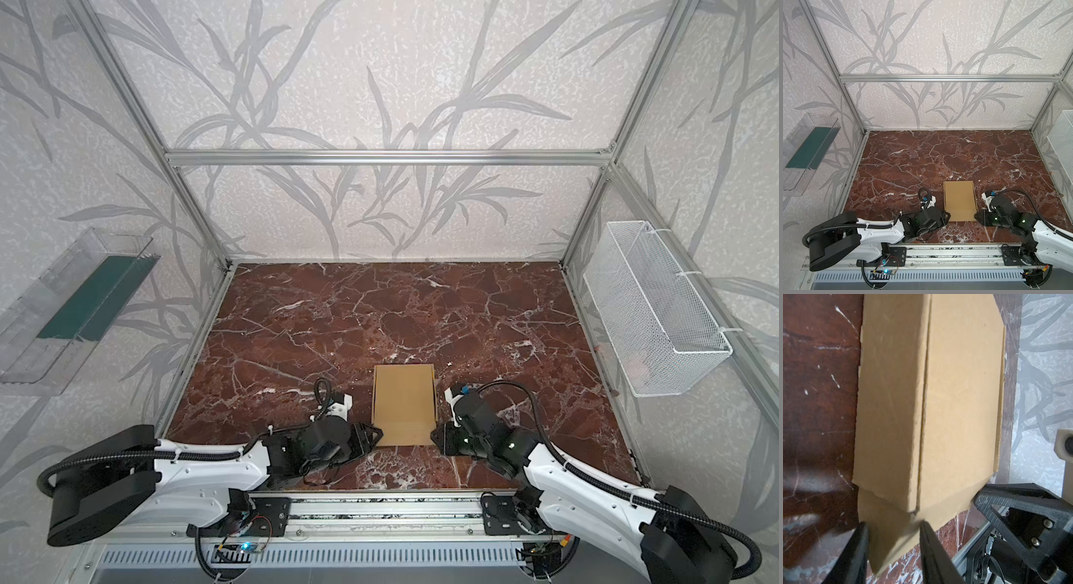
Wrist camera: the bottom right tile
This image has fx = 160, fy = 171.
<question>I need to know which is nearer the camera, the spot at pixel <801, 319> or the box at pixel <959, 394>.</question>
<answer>the spot at pixel <801, 319></answer>
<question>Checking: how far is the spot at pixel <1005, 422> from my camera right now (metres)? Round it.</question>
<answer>0.52 metres</answer>
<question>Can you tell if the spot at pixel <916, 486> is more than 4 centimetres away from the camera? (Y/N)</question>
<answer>Y</answer>
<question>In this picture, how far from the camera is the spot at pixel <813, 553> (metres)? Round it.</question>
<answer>0.08 metres</answer>
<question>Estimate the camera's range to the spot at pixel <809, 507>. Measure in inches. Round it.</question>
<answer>3 inches</answer>
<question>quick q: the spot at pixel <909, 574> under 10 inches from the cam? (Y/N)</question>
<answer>Y</answer>
